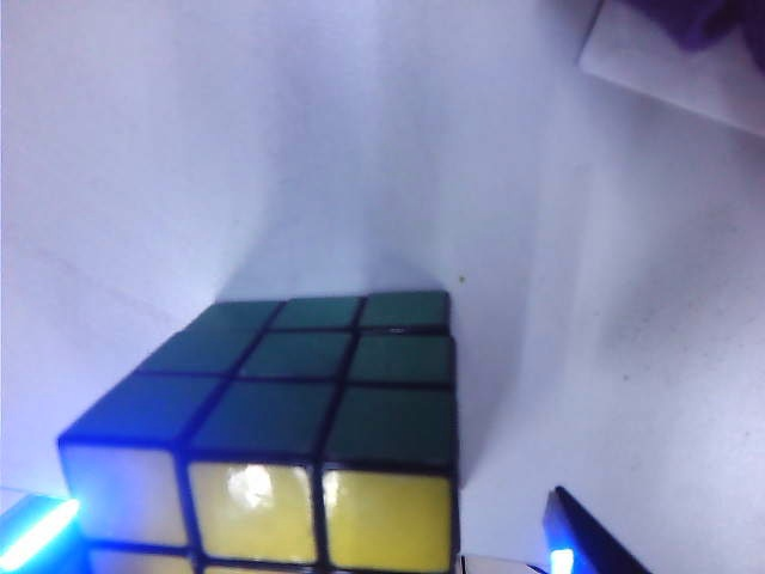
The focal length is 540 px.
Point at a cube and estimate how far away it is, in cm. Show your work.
Location: (121, 447)
Opposite edges: (114, 541), (146, 377)
Span in pixels = sqrt((146 - 114)**2 + (541 - 377)**2) = 167 px
Actual span ~ 2.6 cm
Depth = focal length * actual span / span in pixels = 540 * 2.6 / 167 = 8.4 cm
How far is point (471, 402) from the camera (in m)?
0.137
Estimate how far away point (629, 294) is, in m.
0.122
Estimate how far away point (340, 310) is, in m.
0.122
